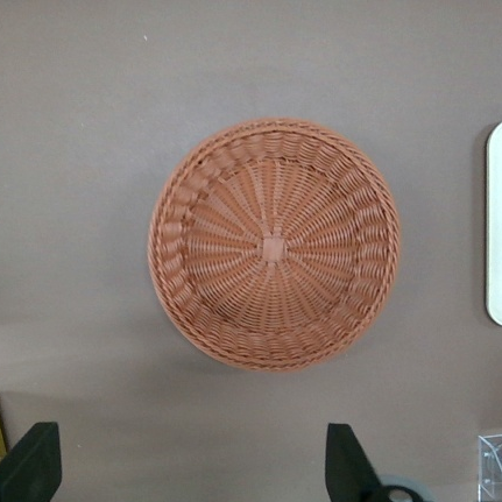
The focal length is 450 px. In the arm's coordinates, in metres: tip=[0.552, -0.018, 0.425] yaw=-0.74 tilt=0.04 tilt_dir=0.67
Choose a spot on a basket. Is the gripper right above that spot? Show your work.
Basket: at (271, 251)
Where the gripper would land: (217, 284)
Error right in the image ≈ 0.069 m
Error up in the image ≈ 0.043 m
Image right, in the arm's axes = (cos(yaw), sin(yaw)) = (cos(-0.74), sin(-0.74)) = (0.738, -0.674)
Image up, in the arm's axes = (-sin(yaw), cos(yaw)) = (0.674, 0.738)
Move = error right · image right + error up · image up = 0.069 · (0.738, -0.674) + 0.043 · (0.674, 0.738) = (0.080, -0.015) m
Target = tip + move = (0.552, -0.018) + (0.080, -0.015) = (0.632, -0.033) m
Distance to move = √(0.080² + (-0.015)²) = 0.081 m
Lined up (within 0.02 m)? 0.081 ≥ 0.02, so no
